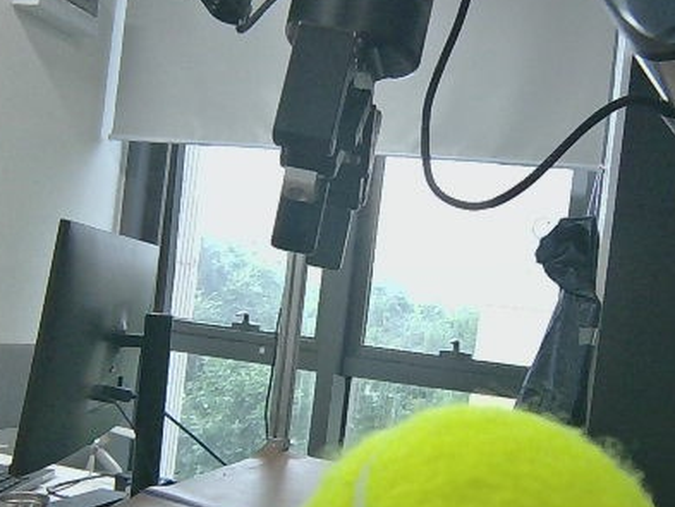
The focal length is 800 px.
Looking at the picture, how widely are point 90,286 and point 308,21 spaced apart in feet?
2.65

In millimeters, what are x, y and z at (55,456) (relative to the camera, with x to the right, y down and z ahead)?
(-371, 269, 1080)

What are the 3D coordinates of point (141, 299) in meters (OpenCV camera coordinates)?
(-0.328, 0.080, 1.383)

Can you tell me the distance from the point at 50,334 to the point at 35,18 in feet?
6.23

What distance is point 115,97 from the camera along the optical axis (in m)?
2.99

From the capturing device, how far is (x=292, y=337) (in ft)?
4.65

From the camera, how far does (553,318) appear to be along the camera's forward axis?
7.722 feet

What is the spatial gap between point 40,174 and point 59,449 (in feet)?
5.81

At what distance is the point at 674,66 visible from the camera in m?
0.39

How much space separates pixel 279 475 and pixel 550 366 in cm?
129.0

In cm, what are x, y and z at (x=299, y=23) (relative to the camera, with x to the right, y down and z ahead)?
(-1.8, -11.2, 40.4)

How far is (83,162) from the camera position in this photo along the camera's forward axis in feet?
9.47

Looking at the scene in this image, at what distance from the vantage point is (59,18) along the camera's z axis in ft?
8.71

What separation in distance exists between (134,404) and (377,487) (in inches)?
48.80

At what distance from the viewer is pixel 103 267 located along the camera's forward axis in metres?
1.17

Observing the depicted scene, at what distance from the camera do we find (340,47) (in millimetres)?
394

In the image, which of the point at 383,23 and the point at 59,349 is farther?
the point at 59,349

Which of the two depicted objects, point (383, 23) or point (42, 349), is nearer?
point (383, 23)

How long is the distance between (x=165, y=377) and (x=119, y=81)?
197.3 centimetres

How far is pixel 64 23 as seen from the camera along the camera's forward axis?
8.816ft
